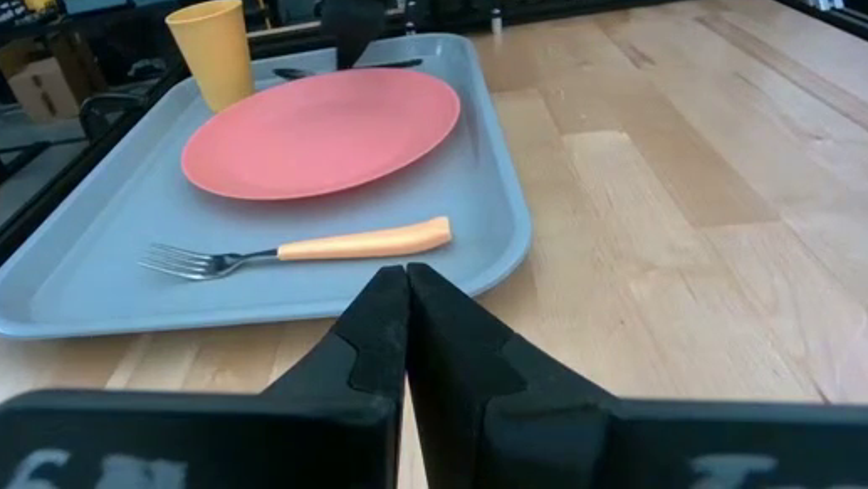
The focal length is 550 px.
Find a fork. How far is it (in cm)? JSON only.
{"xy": [418, 237], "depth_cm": 32.7}
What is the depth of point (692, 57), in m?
0.504
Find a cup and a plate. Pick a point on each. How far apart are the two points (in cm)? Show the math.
Cup: pixel (205, 26), depth: about 53.7 cm
Plate: pixel (336, 128), depth: about 49.9 cm
Gap across the image: about 16.9 cm
Depth gap = 53.7 - 49.9 = 3.8 cm
Total distance = sqrt(gap across the image^2 + depth gap^2) = sqrt(16.9^2 + 3.8^2) = 17.3 cm
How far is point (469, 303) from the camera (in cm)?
8.6
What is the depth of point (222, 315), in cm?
28.8
